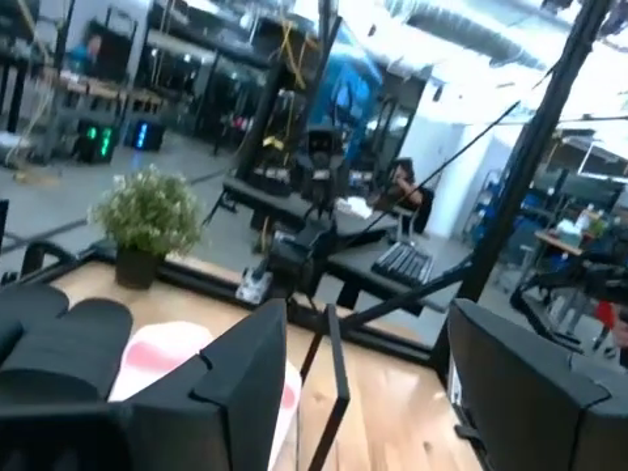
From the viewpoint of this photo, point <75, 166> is 426 centimeters away.
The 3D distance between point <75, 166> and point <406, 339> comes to 428 centimeters.
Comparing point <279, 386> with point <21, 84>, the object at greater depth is point <21, 84>.
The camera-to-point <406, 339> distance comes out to 95 centimeters.
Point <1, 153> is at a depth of 348 centimeters.
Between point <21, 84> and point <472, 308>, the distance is 455 centimeters.
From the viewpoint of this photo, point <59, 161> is 395 centimeters away.
